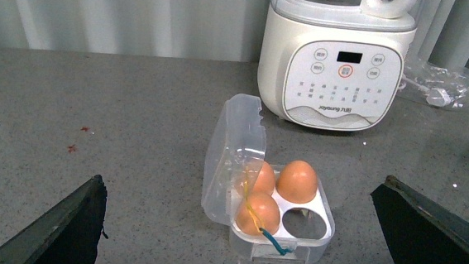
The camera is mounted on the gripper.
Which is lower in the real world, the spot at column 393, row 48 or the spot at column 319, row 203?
The spot at column 319, row 203.
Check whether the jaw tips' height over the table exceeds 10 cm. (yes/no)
Yes.
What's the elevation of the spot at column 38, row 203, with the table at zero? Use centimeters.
0.0 cm.
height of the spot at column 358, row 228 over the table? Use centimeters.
0.0 cm.
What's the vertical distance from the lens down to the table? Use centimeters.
28.4 cm.
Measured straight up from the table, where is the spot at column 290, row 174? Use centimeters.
5.4 cm.
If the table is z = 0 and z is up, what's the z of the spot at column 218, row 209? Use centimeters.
5.8 cm.
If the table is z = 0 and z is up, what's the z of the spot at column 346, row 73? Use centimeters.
11.2 cm.
